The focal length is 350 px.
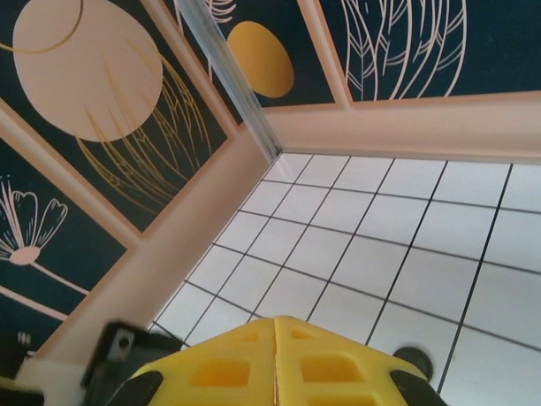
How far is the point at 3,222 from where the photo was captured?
54.7cm

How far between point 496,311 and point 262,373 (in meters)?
0.480

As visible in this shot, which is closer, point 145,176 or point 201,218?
point 145,176

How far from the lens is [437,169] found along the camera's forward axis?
63.7 cm

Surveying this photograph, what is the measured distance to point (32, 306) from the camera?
0.589 metres

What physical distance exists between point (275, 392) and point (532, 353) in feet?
1.503

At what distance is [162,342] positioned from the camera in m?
0.188

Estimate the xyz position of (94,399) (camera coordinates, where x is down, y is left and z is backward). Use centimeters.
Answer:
(8.8, 7.9, -15.3)

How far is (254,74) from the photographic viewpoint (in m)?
0.805

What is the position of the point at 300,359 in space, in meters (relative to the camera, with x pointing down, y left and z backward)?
(0.031, -0.006, -0.068)

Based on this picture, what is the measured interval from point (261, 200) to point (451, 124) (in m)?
0.413

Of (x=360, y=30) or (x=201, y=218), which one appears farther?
(x=201, y=218)

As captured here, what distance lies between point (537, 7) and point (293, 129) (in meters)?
0.518

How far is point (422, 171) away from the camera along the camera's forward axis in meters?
0.650

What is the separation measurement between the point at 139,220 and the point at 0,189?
24.1cm

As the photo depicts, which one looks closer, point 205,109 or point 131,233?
point 131,233

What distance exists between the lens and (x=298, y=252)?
64.7 centimetres

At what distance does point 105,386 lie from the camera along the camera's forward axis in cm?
15.4

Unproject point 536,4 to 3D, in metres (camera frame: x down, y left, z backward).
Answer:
(-0.246, -0.331, -0.437)

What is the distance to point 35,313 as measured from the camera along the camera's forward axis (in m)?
0.595

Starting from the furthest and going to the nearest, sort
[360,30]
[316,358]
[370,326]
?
1. [360,30]
2. [370,326]
3. [316,358]

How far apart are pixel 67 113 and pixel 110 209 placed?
187 mm

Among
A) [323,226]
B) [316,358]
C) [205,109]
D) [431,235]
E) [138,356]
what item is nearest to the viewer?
[316,358]
